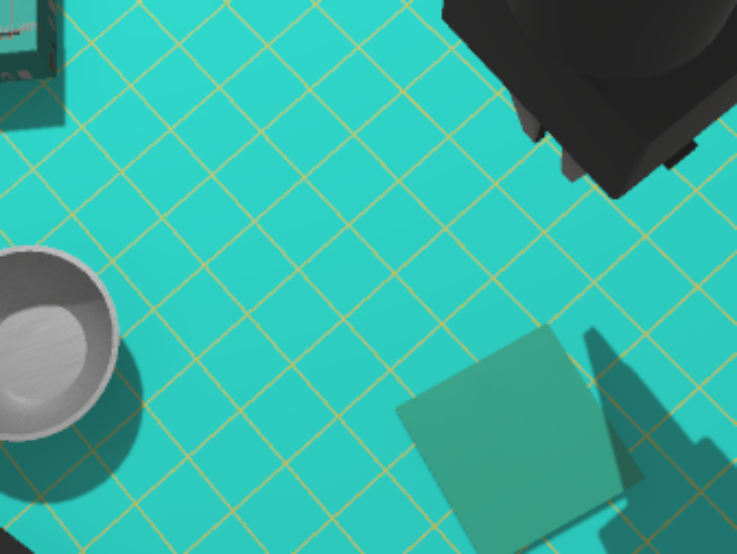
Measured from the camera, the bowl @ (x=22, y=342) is 660mm away.
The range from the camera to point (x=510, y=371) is 647mm.
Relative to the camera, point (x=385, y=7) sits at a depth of 693mm.
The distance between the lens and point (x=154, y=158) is 682mm.
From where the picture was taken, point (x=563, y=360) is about 647mm away.
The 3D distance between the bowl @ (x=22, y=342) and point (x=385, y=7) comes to 250mm.
